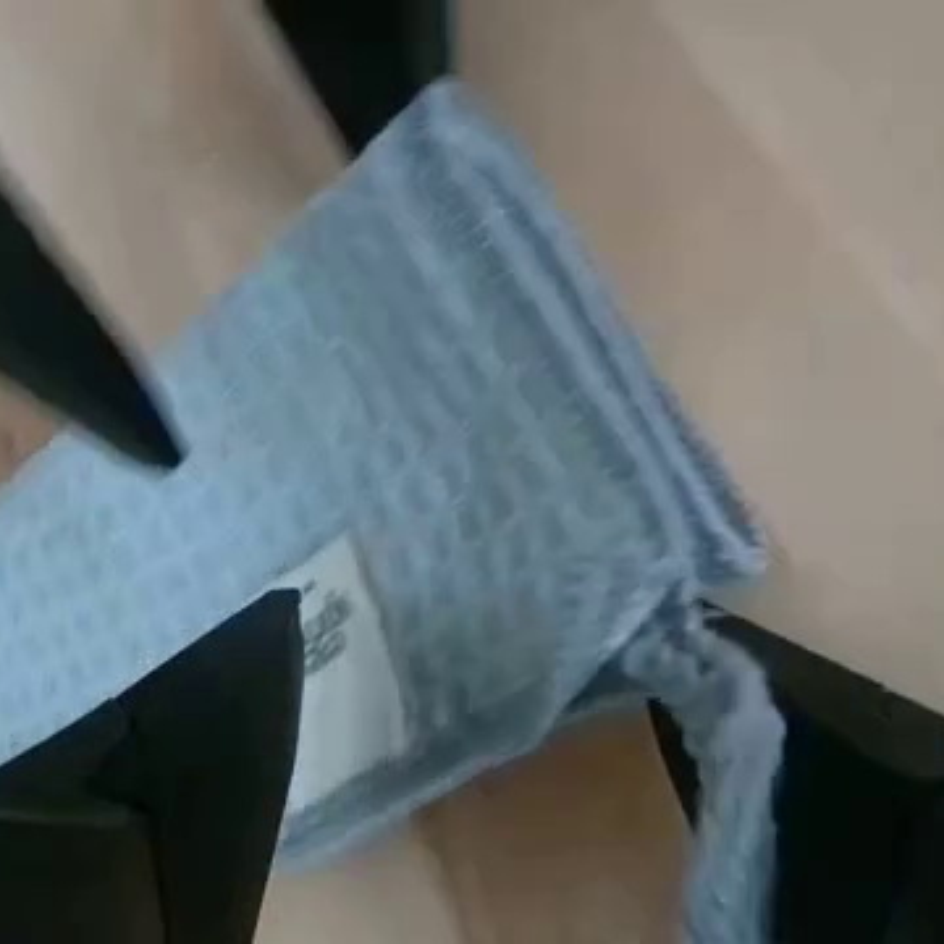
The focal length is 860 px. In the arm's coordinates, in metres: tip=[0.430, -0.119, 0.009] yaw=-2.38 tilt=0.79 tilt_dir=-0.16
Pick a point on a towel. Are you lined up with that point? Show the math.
Towel: at (449, 470)
Going straight down, the gripper lands at: (503, 625)
Error right in the picture: about -0.008 m
Error up in the picture: about 0.022 m
Picture right, in the arm's axes = (cos(yaw), sin(yaw)) = (cos(-2.38), sin(-2.38)) = (-0.724, -0.690)
Picture up, in the arm's axes = (-sin(yaw), cos(yaw)) = (0.690, -0.724)
Move = error right * picture right + error up * picture up = -0.008 * (-0.724, -0.690) + 0.022 * (0.690, -0.724) = (0.021, -0.010) m
Goal = tip + move = (0.430, -0.119) + (0.021, -0.010) = (0.451, -0.129) m
Distance to move = sqrt(0.021^2 + (-0.010)^2) = 0.023 m
Lined up (within 0.02 m)? 0.023 >= 0.02, so no
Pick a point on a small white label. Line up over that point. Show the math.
Small white label: at (350, 698)
Going straight down, the gripper lands at: (503, 625)
Error right in the picture: about -0.026 m
Error up in the picture: about -0.010 m
Picture right, in the arm's axes = (cos(yaw), sin(yaw)) = (cos(-2.38), sin(-2.38)) = (-0.724, -0.690)
Picture up, in the arm's axes = (-sin(yaw), cos(yaw)) = (0.690, -0.724)
Move = error right * picture right + error up * picture up = -0.026 * (-0.724, -0.690) + (-0.010) * (0.690, -0.724) = (0.012, 0.025) m
Goal = tip + move = (0.430, -0.119) + (0.012, 0.025) = (0.442, -0.094) m
Distance to move = sqrt(0.012^2 + 0.025^2) = 0.028 m
Lined up before moving (within 0.02 m)? 0.028 >= 0.02, so no
